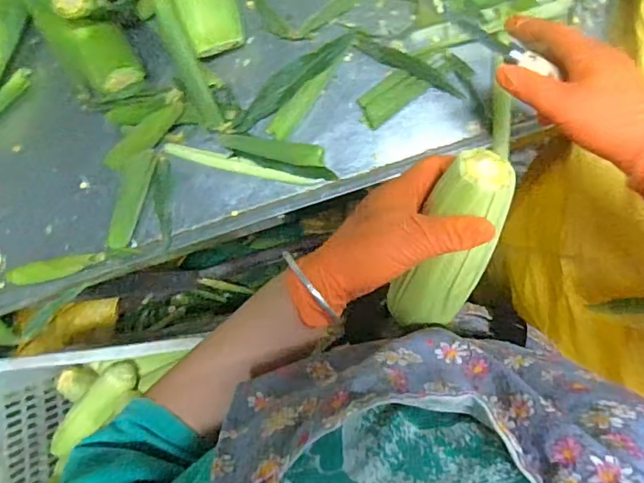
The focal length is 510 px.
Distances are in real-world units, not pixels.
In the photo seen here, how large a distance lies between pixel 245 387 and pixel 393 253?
0.428ft

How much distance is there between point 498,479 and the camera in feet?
0.707

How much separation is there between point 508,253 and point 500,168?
1.794 feet

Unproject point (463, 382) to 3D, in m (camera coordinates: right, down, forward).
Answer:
(0.076, 0.075, 0.268)

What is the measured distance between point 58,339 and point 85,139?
2.800ft

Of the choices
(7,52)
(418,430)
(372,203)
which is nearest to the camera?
(418,430)

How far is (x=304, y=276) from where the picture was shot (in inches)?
14.36

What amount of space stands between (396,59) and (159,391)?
442mm

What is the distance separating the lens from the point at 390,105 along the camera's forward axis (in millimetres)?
586

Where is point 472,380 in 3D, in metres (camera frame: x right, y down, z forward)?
(0.082, 0.075, 0.272)

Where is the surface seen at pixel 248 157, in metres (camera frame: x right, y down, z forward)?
(-0.086, -0.101, 0.612)

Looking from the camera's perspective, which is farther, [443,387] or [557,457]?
[443,387]

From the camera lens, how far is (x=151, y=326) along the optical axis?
4.655 ft

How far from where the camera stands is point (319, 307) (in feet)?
1.203

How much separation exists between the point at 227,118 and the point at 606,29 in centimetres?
45.0

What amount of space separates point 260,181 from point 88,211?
22.8 cm

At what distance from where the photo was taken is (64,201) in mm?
664

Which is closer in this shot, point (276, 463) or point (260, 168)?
point (276, 463)

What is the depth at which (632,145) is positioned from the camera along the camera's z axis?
0.355 meters

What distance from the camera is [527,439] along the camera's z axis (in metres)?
0.233

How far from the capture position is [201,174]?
0.626 m

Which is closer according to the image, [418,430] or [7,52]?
[418,430]

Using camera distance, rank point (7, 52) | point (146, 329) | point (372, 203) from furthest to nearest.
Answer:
point (146, 329), point (7, 52), point (372, 203)
